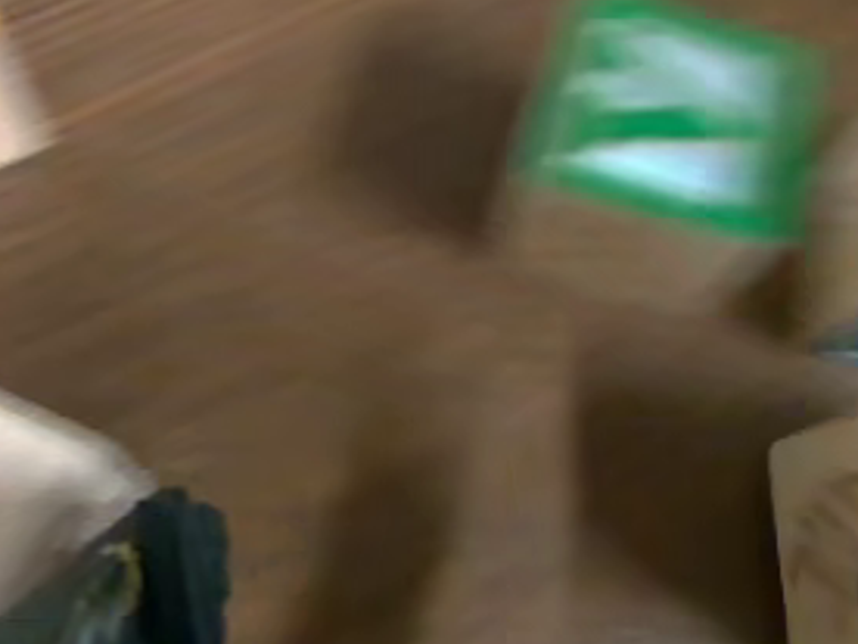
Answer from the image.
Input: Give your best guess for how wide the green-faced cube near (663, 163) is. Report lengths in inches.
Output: 1.4
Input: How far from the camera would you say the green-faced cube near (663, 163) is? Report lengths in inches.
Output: 4.9
